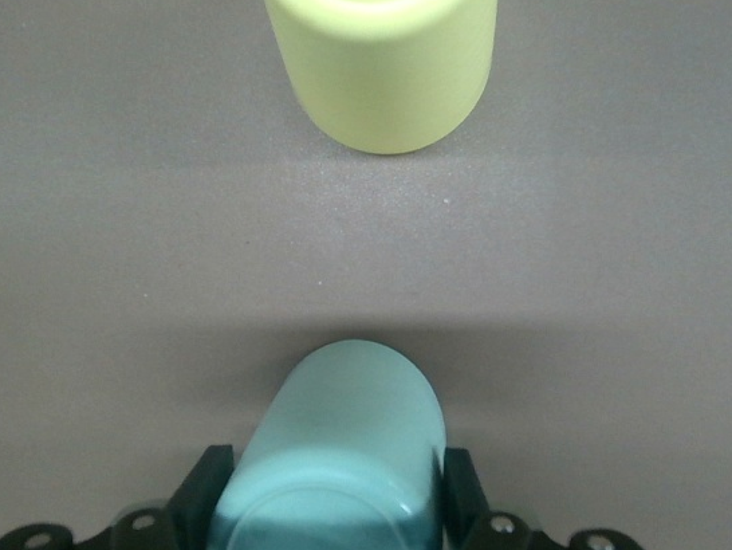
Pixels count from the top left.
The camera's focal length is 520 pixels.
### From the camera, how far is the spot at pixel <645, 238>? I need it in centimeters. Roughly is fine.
The camera is 19 cm from the spot at pixel <645, 238>.

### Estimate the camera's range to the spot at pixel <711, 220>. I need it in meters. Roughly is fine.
Close to 0.18 m.

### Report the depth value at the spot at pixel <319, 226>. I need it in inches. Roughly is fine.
Roughly 8 in.

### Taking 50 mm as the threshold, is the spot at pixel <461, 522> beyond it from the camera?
yes

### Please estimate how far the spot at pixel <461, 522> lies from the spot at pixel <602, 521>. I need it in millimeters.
Around 106 mm.

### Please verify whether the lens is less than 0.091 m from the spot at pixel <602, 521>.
no

